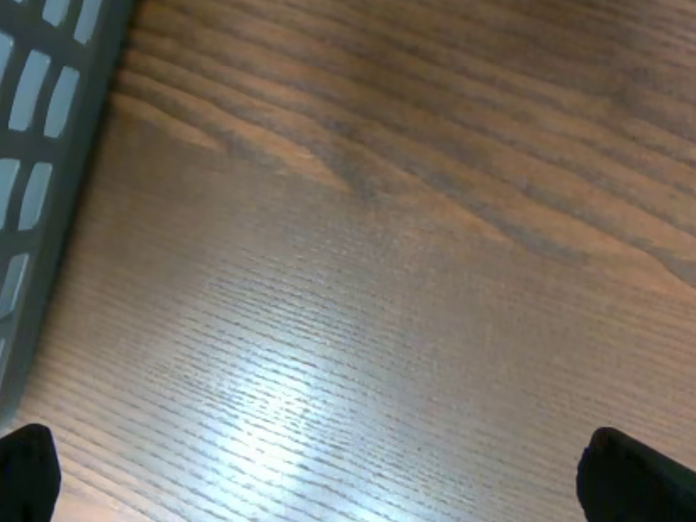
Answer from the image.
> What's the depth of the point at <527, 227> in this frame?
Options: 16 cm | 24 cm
24 cm
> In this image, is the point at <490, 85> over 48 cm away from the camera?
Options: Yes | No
No
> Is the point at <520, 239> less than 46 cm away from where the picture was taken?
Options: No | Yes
Yes
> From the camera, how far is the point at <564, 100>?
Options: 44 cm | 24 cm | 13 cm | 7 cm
24 cm
